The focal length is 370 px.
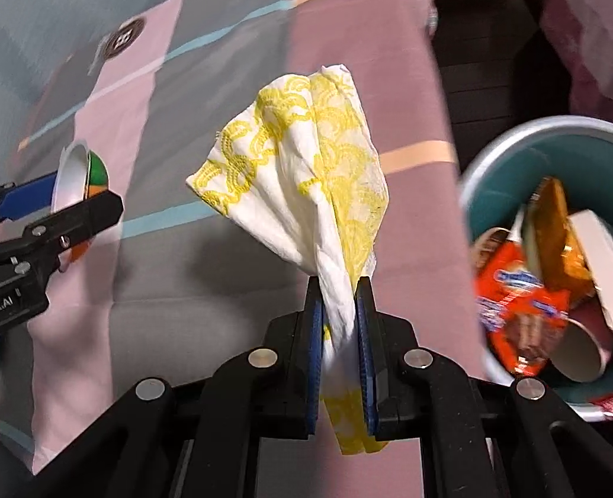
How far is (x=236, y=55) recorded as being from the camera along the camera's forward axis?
11.58 inches

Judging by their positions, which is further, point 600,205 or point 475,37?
point 475,37

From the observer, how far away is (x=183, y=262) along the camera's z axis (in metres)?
0.240

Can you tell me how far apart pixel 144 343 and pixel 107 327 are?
4.4 centimetres

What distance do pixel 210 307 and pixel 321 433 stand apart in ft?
0.330

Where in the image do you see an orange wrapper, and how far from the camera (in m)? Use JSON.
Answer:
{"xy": [522, 283], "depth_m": 0.226}

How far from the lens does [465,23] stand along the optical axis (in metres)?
0.843

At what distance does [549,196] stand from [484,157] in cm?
11.0

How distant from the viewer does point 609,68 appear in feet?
1.014

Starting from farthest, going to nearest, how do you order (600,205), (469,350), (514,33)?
(514,33), (600,205), (469,350)

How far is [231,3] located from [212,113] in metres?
0.173

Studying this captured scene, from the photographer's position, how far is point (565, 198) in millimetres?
296

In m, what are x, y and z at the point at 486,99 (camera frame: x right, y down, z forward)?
(0.441, -0.360, 0.759)

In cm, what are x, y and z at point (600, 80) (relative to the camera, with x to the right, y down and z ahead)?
(40.7, -22.0, 34.1)

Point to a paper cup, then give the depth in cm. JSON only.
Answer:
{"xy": [581, 349], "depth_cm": 23.7}

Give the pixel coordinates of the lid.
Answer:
[81,184]

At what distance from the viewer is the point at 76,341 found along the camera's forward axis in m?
0.255

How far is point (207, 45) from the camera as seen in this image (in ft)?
1.043

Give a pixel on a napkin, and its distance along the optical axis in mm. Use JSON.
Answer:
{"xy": [302, 177], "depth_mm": 111}

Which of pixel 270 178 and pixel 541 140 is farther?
pixel 541 140

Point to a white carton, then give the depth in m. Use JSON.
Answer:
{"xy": [610, 266], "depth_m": 0.220}

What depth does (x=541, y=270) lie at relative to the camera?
0.923 ft
